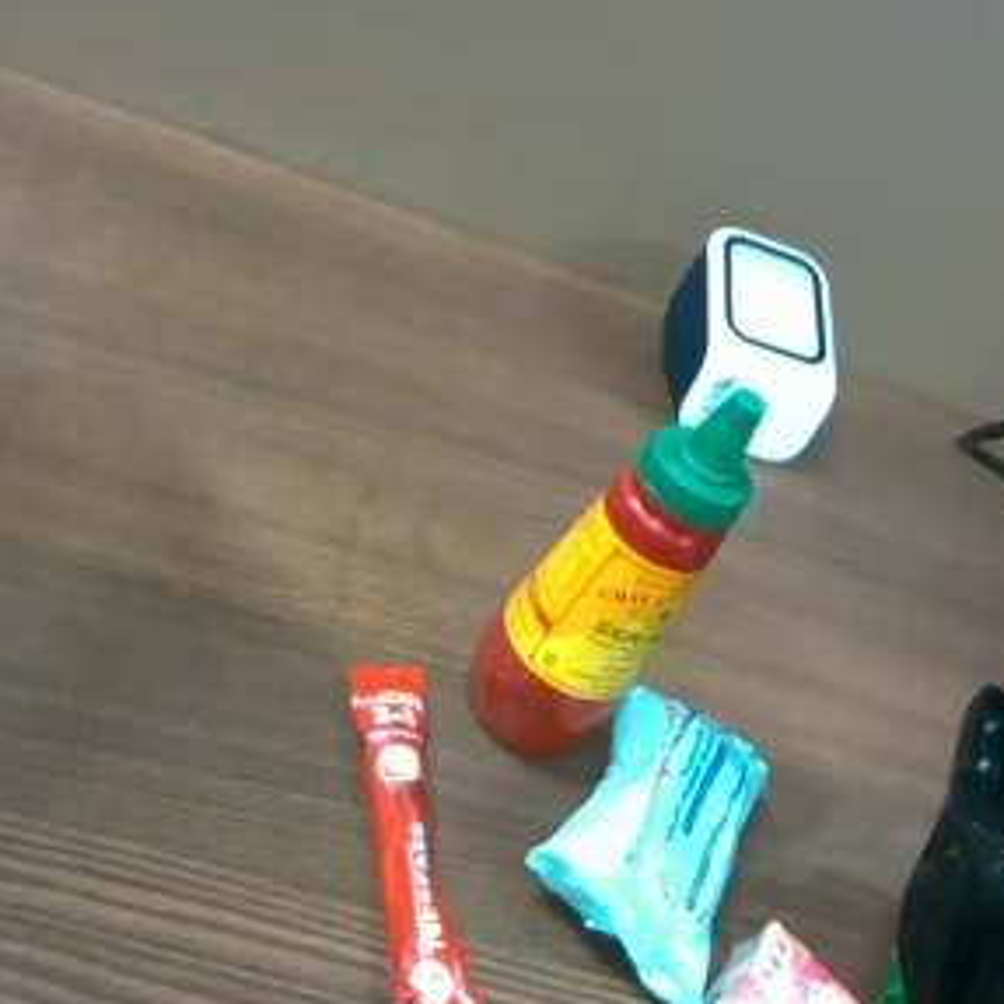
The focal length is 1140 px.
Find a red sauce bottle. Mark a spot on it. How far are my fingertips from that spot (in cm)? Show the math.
Where the fingertips would meet: at (377, 905), depth ≈ 9.5 cm
Red sauce bottle: at (582, 620), depth ≈ 43.5 cm
Forward = object depth − fingertip depth = 43.5 − 9.5 = 34.0 cm
Right of the fingertips ≈ 7.5 cm
Down from the fingertips ≈ 1.1 cm
Total distance = √(forward² + right² + down²) = √(34.0² + 7.5² + 1.1²) = 34.8 cm
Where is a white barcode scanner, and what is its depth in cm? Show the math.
Location: (746, 320)
Opposite edges: (674, 305), (835, 381)
Size in the image = √((835 − 674)² + (381 − 305)²) = 178 px
True size ≈ 11.0 cm
Distance = focal length × true size / size in the image = 1140 × 11.0 / 178 = 70.4 cm
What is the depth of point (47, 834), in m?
0.388
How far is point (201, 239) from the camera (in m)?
0.671
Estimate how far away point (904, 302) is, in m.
0.819
